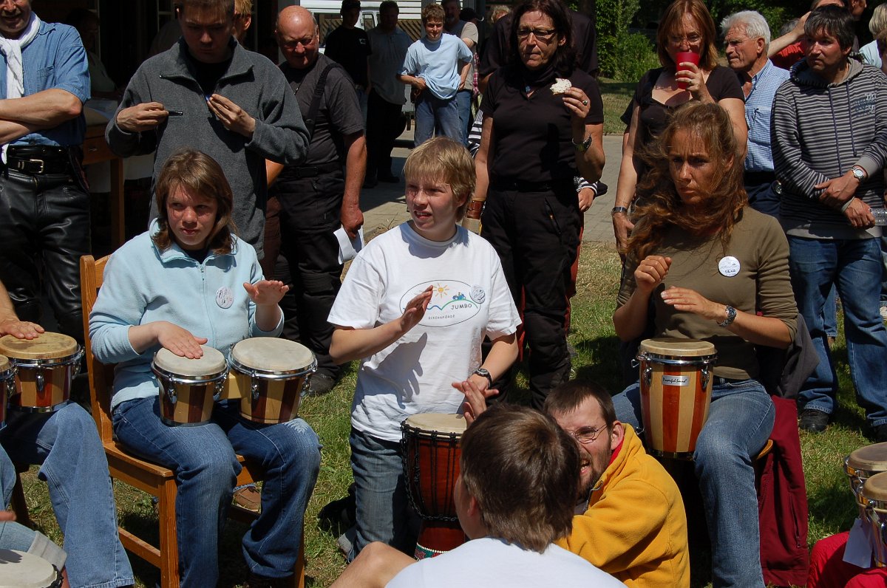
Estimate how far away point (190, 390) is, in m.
3.289
